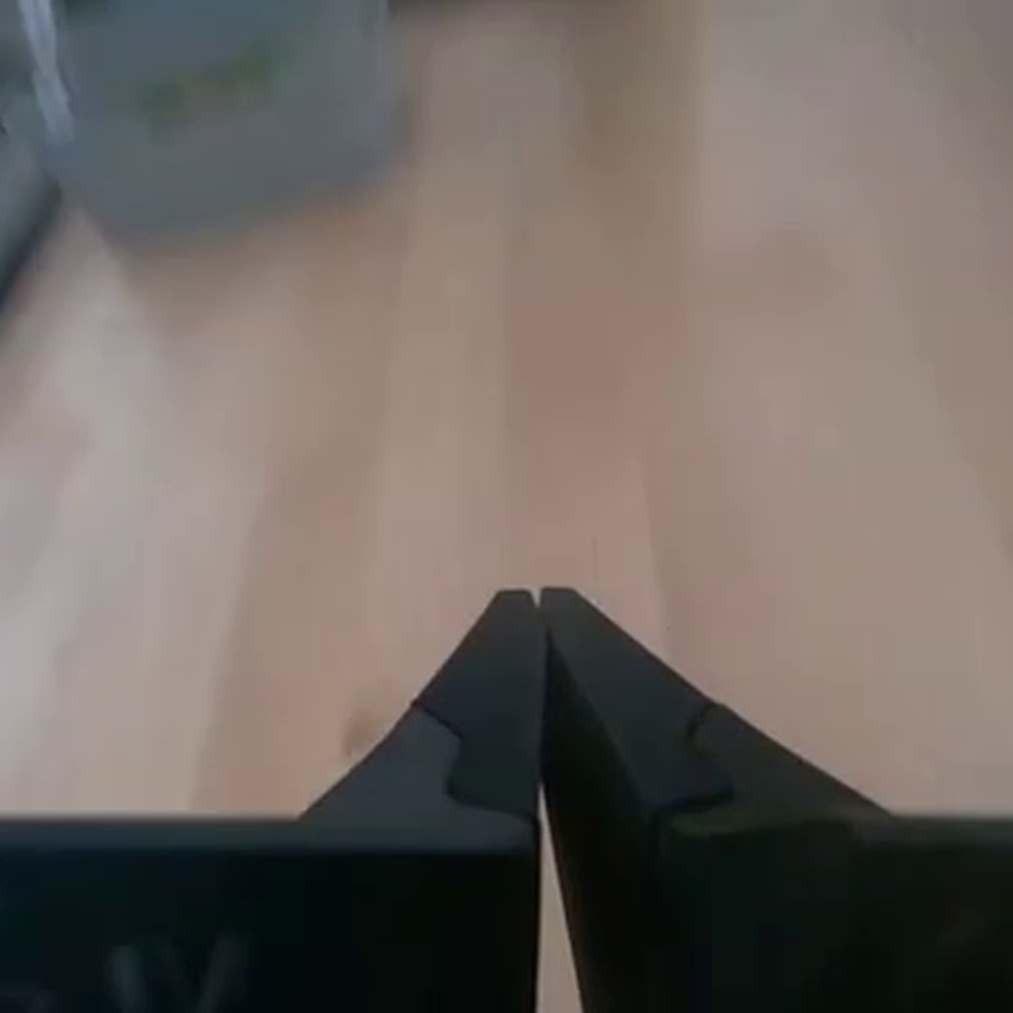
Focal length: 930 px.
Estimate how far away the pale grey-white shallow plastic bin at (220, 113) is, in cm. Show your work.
Physical size ≈ 19.5 cm
Edges: (4, 120), (395, 120)
Size in the image = 395 − 4 = 391 px
Distance = focal length × physical size / size in the image = 930 × 19.5 / 391 = 46.4 cm
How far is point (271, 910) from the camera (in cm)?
3.5
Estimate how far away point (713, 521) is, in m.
0.277
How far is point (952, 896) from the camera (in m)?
0.035
